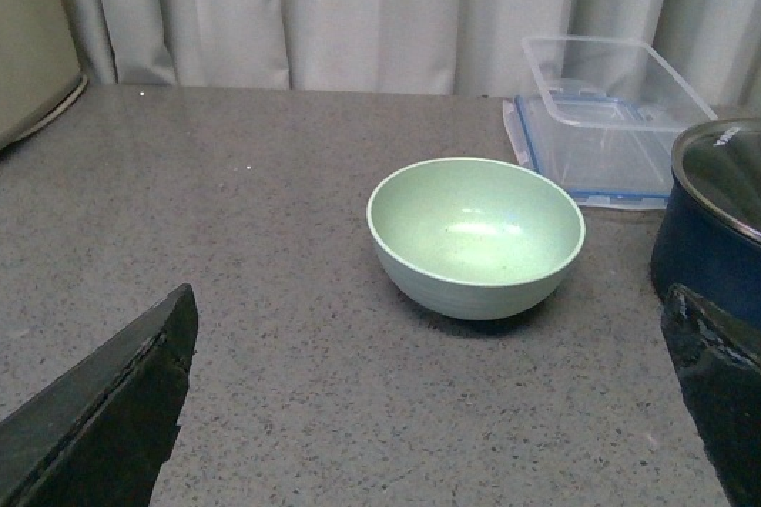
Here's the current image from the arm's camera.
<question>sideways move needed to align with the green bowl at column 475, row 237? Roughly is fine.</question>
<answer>Estimate: 7 centimetres right.</answer>
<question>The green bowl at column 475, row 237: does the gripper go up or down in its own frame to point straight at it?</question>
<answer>Shift down.</answer>
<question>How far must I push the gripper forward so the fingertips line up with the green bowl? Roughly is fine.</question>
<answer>I'd say 26 centimetres.</answer>
